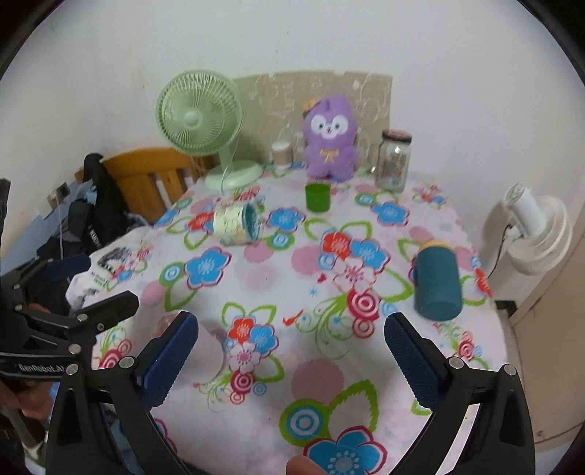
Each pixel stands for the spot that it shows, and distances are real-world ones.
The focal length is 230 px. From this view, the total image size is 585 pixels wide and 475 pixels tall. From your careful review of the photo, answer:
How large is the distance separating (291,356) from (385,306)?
0.140 metres

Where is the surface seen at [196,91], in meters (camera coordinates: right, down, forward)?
(-0.199, -0.336, 0.356)

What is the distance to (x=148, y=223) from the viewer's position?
92.1 cm

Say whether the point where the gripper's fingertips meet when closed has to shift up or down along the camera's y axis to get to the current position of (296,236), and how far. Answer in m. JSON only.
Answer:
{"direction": "up", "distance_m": 0.062}

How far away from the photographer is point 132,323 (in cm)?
28.2

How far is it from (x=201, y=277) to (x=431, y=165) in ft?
2.199

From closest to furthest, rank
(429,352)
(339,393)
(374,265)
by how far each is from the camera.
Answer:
(429,352) < (339,393) < (374,265)

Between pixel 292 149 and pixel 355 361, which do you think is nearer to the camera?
pixel 355 361

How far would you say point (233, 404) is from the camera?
0.664ft

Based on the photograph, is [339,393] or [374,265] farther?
[374,265]

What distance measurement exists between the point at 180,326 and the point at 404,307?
11.03 inches

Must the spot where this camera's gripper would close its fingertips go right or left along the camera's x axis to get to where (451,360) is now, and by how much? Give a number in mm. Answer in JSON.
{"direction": "right", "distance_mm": 61}

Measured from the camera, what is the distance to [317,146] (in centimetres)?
51.1

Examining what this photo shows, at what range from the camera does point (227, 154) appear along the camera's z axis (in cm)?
55.9

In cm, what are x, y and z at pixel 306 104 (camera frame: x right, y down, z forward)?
(4.1, -38.3, 50.0)

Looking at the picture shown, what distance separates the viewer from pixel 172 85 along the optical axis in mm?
344

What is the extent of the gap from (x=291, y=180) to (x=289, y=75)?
30.3cm

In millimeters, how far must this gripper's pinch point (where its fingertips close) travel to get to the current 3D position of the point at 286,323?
159

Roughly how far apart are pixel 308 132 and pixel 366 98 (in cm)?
19.1

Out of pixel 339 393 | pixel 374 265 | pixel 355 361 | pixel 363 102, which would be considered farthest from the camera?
pixel 363 102

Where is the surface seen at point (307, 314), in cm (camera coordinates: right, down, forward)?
(2.2, 8.3, 28.5)

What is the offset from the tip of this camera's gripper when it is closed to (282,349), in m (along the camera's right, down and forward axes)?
(-0.011, 0.082, 0.123)

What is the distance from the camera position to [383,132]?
16.93 inches

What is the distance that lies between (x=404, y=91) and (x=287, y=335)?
0.625 metres

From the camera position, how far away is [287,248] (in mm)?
379

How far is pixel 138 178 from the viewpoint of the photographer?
0.754m

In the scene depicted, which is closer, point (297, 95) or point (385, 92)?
point (385, 92)
